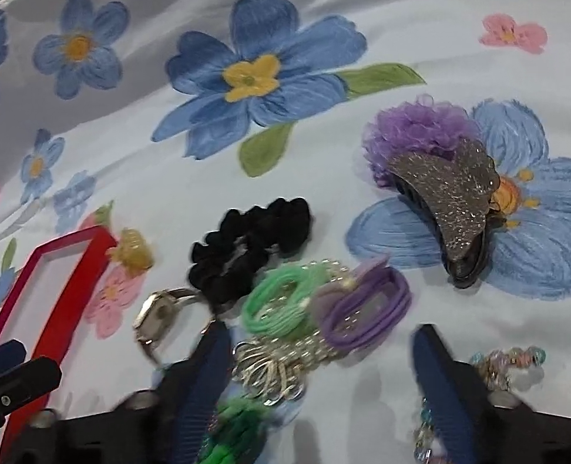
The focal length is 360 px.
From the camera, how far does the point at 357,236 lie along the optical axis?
0.710 ft

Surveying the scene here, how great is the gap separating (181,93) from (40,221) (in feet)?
1.032

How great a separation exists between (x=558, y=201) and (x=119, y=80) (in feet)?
1.797

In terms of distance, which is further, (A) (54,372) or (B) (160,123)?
(B) (160,123)

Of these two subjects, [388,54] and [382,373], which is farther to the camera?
[388,54]

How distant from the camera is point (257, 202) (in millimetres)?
279

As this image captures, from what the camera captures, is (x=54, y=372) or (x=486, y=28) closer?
(x=54, y=372)

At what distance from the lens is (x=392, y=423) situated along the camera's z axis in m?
0.139

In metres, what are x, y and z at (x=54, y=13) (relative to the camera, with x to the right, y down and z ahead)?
(-0.369, -0.335, 0.402)

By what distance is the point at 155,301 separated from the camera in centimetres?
23.7

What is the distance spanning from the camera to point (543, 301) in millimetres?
135

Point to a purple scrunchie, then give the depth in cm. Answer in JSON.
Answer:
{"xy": [415, 131], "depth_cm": 21.9}

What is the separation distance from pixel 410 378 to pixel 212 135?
0.318m

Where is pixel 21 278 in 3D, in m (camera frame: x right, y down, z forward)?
(-0.377, 0.063, 0.412)

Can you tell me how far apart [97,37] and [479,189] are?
1.773 ft

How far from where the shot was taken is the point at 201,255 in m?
0.241

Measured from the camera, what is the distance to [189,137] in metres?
0.400

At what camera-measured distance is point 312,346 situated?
174mm
